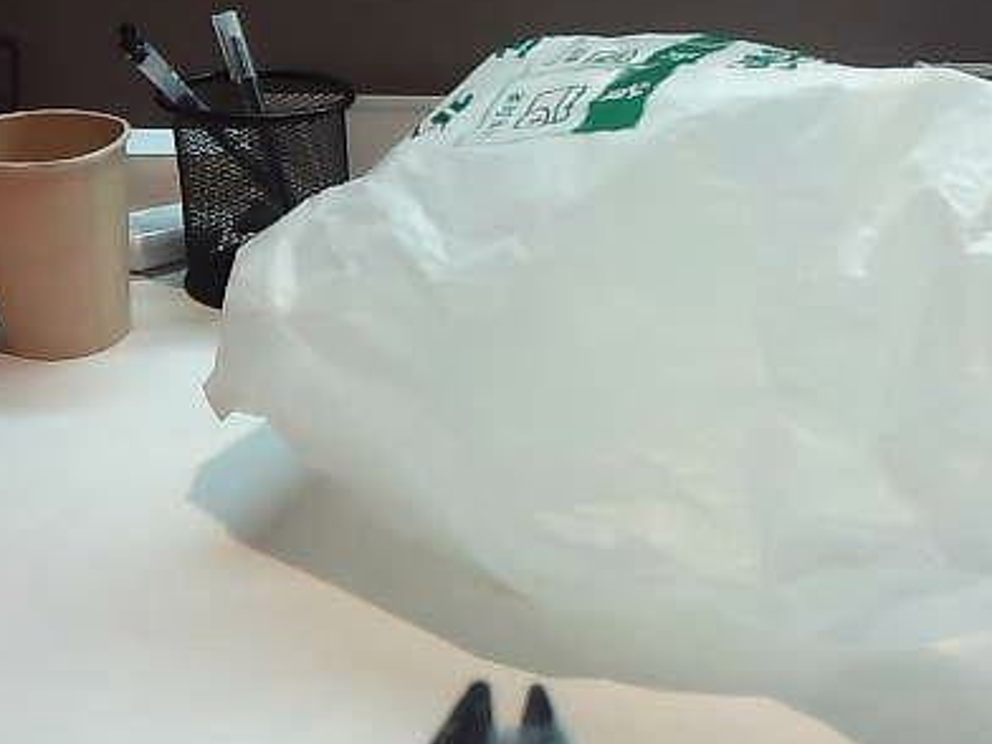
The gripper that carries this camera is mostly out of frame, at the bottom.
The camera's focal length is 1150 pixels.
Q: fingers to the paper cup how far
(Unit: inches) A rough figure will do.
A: Right now, the paper cup is 17 inches from the gripper tips.
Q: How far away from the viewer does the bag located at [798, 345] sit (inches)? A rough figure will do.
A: From the lens, the bag is about 12 inches away.
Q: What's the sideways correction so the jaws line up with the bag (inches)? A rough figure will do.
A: Centering the tool tip on the bag calls for a sideways translation of 2 inches right.
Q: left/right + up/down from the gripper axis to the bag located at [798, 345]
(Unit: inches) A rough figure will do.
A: To line the gripper up with the bag located at [798, 345] in its own frame, it should move 2 inches right and 4 inches down.
